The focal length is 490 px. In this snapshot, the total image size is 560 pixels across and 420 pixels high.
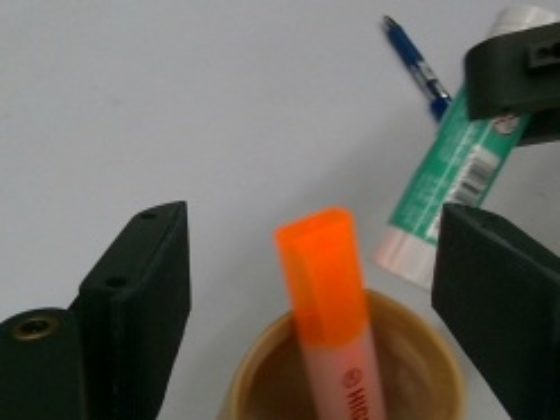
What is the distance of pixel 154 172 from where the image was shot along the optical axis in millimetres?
284

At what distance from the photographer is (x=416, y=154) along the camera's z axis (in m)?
0.31

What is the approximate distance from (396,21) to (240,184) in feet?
0.61

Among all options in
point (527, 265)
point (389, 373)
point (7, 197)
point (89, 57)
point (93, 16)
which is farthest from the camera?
point (93, 16)

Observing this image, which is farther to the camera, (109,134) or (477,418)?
(109,134)

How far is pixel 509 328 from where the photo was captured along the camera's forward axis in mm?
85

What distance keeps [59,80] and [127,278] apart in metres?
0.28

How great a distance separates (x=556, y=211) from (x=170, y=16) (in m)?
0.29

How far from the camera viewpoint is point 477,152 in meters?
0.16

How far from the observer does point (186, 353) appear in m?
0.23

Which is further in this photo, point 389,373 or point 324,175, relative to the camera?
point 324,175

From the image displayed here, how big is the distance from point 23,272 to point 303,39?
0.805 feet

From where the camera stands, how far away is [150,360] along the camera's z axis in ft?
0.26

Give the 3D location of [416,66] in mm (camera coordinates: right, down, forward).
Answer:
(96, -100, 349)

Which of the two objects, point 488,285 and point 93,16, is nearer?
point 488,285

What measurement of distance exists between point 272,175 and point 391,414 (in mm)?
156

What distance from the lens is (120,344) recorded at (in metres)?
0.07

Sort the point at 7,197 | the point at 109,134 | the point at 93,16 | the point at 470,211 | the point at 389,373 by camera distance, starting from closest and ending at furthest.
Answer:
the point at 470,211 < the point at 389,373 < the point at 7,197 < the point at 109,134 < the point at 93,16

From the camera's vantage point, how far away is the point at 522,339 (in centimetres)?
8.1

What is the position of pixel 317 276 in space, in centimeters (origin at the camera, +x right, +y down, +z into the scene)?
(1.1, 2.0, 14.3)

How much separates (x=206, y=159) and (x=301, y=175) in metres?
0.06

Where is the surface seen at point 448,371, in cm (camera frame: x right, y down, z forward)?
(5.5, 5.3, 15.8)

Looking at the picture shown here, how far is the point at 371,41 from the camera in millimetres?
371
